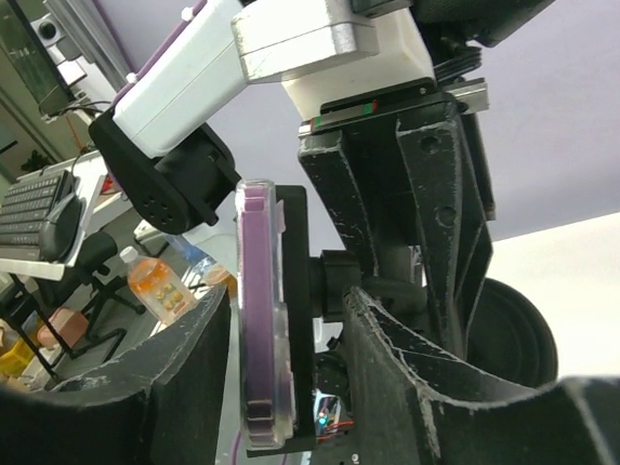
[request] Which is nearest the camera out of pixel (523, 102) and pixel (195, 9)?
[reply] pixel (195, 9)
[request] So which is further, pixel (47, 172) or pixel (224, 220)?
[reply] pixel (47, 172)
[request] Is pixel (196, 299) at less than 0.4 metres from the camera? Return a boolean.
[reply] false
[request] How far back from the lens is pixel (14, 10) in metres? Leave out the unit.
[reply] 0.541
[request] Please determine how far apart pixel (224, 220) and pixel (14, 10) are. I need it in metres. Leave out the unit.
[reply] 0.375
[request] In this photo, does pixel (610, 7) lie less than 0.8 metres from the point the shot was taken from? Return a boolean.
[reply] true
